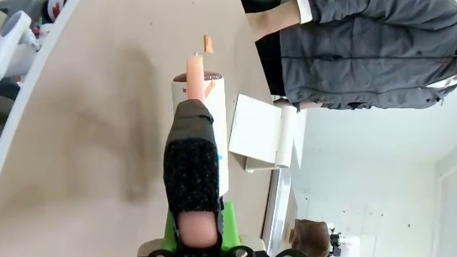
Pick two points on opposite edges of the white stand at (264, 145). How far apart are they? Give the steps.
Actual size ≈ 11.7 cm
Endpoints: (260, 169), (273, 106)
Size in the image = √((273 − 260)² + (169 − 106)²) = 64 px
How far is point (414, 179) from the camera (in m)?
3.32
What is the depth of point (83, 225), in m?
0.20
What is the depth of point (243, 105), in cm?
49.8
